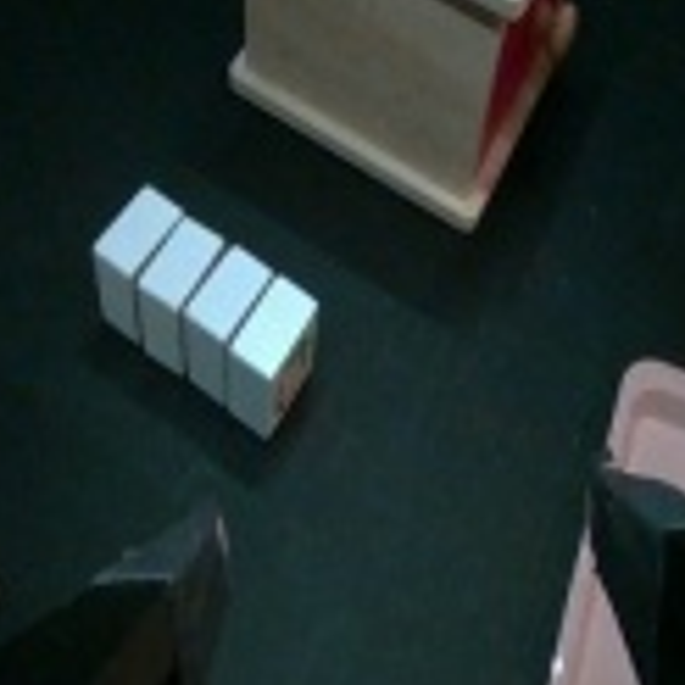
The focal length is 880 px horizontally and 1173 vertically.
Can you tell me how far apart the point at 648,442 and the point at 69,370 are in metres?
0.278

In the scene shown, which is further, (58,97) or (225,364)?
(58,97)

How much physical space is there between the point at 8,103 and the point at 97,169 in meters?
0.063

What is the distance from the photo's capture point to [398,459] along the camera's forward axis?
40.6 cm

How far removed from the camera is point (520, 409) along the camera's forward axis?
42.2 cm

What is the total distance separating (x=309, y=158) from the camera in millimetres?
489

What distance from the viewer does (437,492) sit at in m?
0.399

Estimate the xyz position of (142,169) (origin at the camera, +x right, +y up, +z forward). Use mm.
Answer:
(-107, 69, 477)

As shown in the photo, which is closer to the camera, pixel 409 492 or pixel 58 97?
pixel 409 492

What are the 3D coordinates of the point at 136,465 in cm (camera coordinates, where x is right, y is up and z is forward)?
(-9.2, -4.2, 39.6)

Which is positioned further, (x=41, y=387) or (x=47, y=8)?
(x=47, y=8)

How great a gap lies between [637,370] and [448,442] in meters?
0.099

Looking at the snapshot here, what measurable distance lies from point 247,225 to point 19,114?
0.137 metres

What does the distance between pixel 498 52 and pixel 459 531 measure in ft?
0.550

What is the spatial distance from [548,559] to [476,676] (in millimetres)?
55

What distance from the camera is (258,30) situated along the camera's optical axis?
480 millimetres

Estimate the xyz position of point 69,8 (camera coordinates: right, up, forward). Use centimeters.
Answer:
(-16.1, 14.8, 53.2)

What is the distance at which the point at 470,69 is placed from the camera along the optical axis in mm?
419

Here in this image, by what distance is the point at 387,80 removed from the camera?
451mm

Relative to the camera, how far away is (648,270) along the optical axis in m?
0.469

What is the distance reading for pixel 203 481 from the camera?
1.294ft
